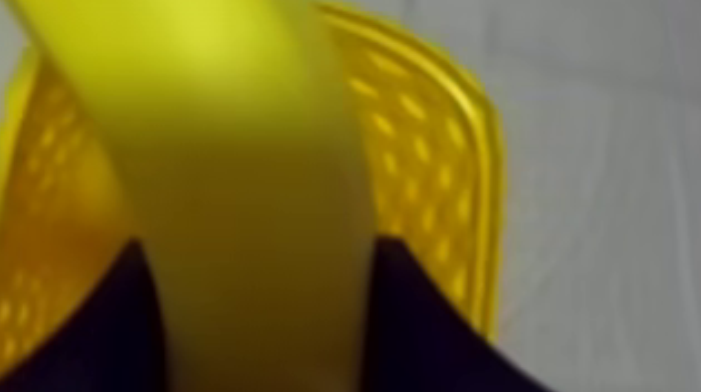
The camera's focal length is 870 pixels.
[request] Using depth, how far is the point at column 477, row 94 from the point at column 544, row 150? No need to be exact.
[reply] 13 cm
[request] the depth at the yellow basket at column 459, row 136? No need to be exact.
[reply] 33 cm
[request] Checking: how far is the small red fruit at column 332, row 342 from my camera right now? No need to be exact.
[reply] I can't tell, because I don't see any small red fruit.
